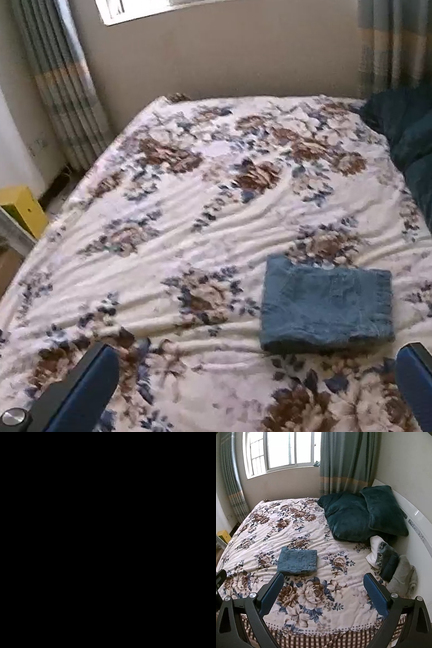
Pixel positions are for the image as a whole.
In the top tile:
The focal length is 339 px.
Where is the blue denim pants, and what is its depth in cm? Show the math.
Position in the image: (327, 304)
Endpoints: (261, 304), (392, 303)
Apparent span = √((392 − 261)² + (304 − 303)²) = 131 px
True span ≈ 28.3 cm
Depth = focal length × true span ÷ apparent span = 339 × 28.3 ÷ 131 = 73.2 cm
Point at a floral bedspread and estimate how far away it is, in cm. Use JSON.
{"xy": [197, 213], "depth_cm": 97.5}
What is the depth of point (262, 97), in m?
1.472
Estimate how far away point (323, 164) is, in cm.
107.7
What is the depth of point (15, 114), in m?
1.600
